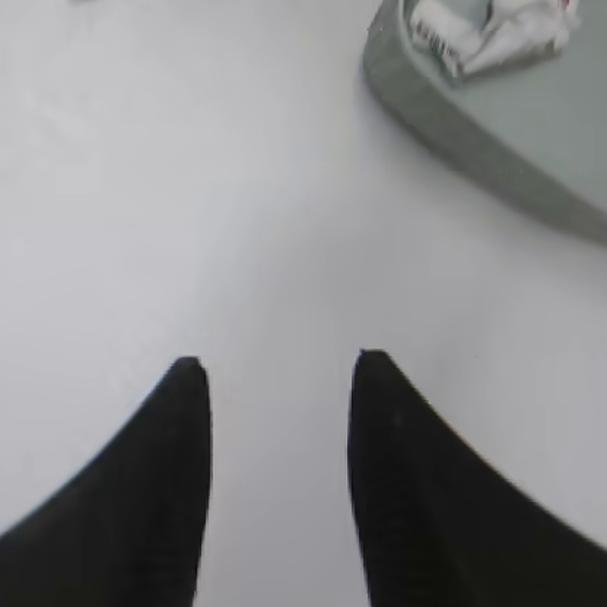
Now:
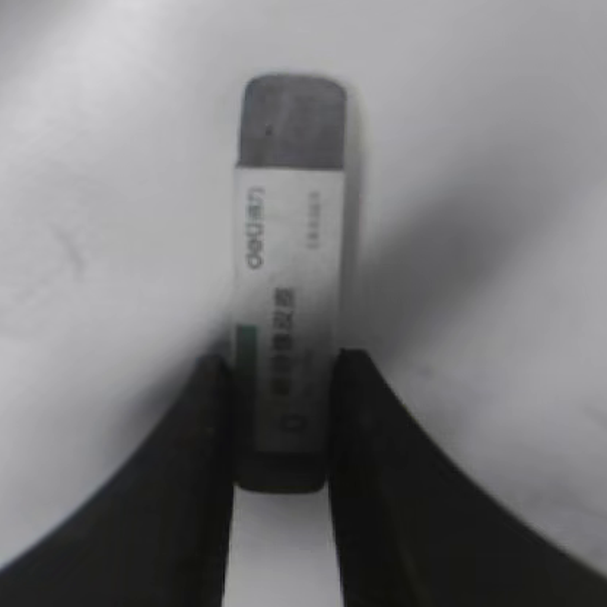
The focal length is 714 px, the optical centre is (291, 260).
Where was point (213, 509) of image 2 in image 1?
on the gripper
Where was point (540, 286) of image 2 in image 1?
out of view
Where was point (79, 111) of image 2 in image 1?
out of view
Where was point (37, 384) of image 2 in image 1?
out of view
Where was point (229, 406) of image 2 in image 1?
on the gripper
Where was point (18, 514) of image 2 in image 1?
out of view
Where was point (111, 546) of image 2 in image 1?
on the gripper
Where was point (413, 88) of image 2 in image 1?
out of view
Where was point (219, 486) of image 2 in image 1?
on the gripper
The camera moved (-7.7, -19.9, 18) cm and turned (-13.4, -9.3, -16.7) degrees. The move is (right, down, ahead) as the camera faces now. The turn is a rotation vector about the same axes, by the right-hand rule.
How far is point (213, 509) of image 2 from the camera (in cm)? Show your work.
In image 1: it moves with the camera, so can't triangulate
Depth by eye ≈ 8.8 cm
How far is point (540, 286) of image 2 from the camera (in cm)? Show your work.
In image 1: out of view, so can't triangulate
Depth by eye ≈ 11.8 cm
